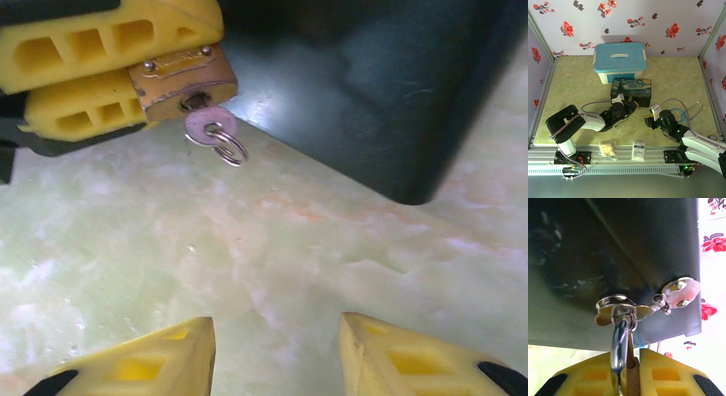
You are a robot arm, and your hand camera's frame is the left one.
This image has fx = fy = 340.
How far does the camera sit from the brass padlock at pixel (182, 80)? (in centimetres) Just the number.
9.8
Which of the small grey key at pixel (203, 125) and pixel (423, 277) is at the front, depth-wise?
small grey key at pixel (203, 125)
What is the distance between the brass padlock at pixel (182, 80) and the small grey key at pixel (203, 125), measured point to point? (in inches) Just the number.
0.5
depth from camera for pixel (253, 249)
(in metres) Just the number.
0.175
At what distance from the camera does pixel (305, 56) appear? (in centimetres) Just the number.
11.9
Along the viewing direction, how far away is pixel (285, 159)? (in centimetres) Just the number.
20.2
